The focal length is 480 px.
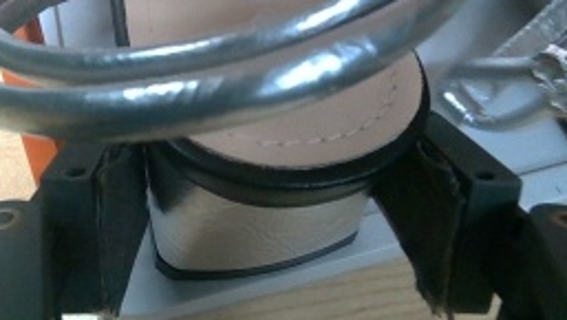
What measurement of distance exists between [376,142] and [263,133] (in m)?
0.016

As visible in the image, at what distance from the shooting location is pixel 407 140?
0.240ft

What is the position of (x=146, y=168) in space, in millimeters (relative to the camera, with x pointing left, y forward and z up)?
(26, 90, -2)

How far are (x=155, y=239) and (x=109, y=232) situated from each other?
2.4cm

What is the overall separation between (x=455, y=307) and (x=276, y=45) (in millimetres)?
57

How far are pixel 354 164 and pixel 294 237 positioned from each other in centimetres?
2.2

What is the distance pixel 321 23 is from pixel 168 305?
0.272 ft

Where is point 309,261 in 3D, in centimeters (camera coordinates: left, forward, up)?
(-0.6, 11.9, -2.5)

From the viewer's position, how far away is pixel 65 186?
7.0 centimetres

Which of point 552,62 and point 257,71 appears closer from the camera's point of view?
point 257,71

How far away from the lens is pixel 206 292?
0.377ft

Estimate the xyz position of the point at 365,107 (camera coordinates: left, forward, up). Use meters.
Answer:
(-0.012, 0.074, 0.008)

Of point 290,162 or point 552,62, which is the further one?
point 552,62

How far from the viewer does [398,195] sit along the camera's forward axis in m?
0.094

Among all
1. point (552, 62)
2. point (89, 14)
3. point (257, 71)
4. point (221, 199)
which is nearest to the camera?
point (257, 71)

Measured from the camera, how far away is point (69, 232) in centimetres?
7.2

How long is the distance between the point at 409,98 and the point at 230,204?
3.2 cm

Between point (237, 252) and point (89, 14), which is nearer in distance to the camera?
point (237, 252)

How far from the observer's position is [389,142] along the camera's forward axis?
0.071 meters

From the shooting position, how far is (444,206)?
80 millimetres

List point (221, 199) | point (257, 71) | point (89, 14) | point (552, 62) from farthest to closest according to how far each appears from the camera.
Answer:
1. point (89, 14)
2. point (552, 62)
3. point (221, 199)
4. point (257, 71)

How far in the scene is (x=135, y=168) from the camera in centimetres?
8.6

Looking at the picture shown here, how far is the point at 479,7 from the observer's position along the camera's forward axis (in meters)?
0.172
